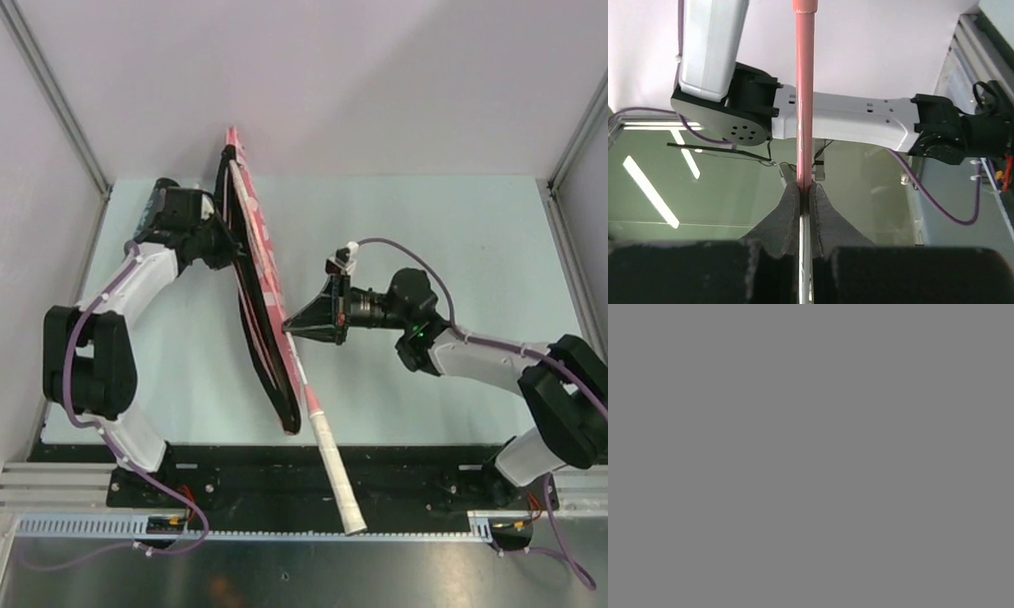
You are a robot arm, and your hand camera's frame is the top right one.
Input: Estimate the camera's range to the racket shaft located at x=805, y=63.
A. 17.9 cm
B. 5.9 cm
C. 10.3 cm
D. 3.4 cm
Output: C
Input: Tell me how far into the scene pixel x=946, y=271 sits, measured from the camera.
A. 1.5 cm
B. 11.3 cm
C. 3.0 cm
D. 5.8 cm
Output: C
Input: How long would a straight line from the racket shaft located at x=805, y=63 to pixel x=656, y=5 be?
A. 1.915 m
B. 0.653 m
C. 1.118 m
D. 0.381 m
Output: B
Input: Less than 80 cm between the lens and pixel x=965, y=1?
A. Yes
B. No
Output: A
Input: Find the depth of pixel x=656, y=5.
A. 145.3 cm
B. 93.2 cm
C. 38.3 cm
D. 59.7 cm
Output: D
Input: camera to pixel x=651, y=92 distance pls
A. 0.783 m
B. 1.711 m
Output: A
